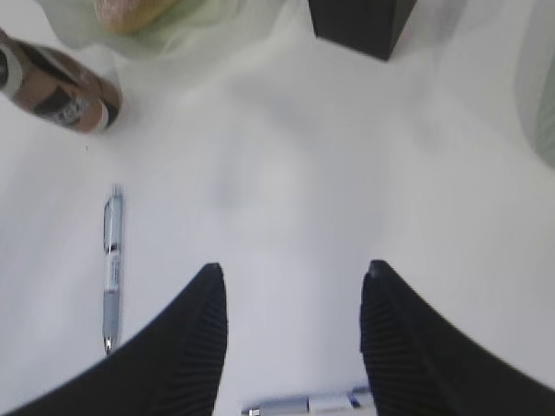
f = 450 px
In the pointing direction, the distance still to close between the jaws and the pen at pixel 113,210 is 26.4 centimeters.
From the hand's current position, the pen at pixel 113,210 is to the left.
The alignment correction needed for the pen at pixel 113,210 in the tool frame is 15.5 centimeters to the left and 12.0 centimeters down.
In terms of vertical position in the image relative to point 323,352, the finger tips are further up.
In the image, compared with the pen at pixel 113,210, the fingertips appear lower.
